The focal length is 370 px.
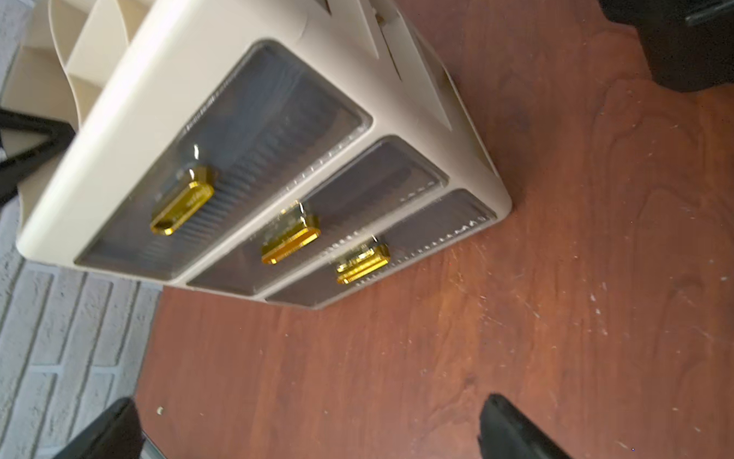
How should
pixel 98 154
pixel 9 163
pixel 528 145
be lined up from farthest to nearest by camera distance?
pixel 528 145 > pixel 9 163 > pixel 98 154

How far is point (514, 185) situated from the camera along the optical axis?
0.288 m

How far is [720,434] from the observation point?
20.6 cm

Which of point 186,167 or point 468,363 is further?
point 468,363

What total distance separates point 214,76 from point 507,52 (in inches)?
10.53

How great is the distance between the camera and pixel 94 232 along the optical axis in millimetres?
176

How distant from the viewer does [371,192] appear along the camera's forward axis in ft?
0.683

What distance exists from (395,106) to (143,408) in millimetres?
608

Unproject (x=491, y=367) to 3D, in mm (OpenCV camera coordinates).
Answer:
(82, 86, 269)

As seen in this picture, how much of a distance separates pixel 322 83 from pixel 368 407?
25.8 centimetres

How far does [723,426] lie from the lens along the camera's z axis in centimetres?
20.6

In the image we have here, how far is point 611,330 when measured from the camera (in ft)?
0.779

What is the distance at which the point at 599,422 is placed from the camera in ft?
0.757

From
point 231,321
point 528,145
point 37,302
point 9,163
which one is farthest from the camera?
point 37,302

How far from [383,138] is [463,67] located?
0.204 metres

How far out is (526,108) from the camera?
29.5 cm

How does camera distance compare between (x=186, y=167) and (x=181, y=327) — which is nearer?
(x=186, y=167)

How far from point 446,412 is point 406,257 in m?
0.105

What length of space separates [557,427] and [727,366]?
3.33 inches

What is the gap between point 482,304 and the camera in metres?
0.282

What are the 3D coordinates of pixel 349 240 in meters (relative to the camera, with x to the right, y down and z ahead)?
(-0.014, 0.007, 0.248)

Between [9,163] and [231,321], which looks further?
[231,321]

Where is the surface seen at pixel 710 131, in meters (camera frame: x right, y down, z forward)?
(0.188, -0.052, 0.232)
